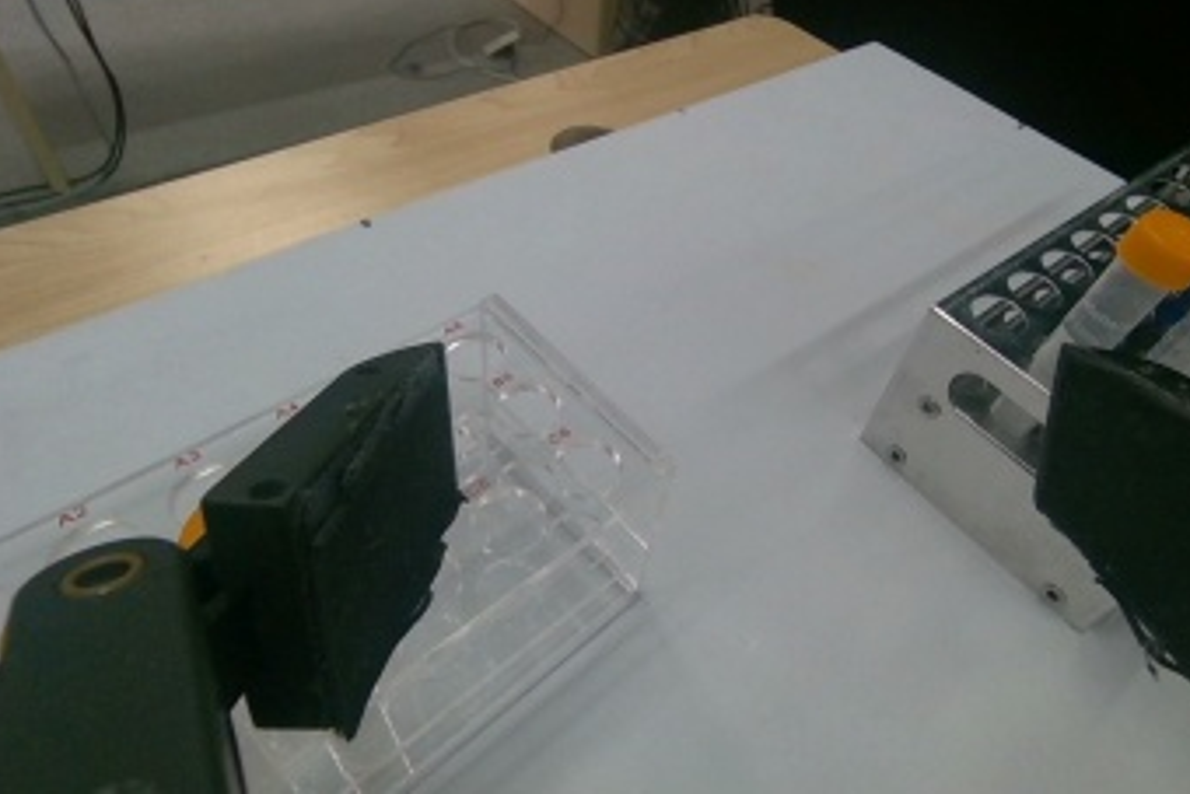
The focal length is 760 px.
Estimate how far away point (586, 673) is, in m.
0.23
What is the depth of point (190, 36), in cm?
175.1
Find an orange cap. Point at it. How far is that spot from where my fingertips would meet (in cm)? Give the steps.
Where the fingertips would meet: at (735, 388), depth ≈ 11.2 cm
Orange cap: at (1167, 246), depth ≈ 19.5 cm
Forward = object depth − fingertip depth = 19.5 − 11.2 = 8.3 cm
Right of the fingertips ≈ 11.9 cm
Down from the fingertips ≈ -3.5 cm
Distance = √(forward² + right² + down²) = √(8.3² + 11.9² + (-3.5)²) = 14.9 cm
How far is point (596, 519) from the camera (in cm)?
18.5
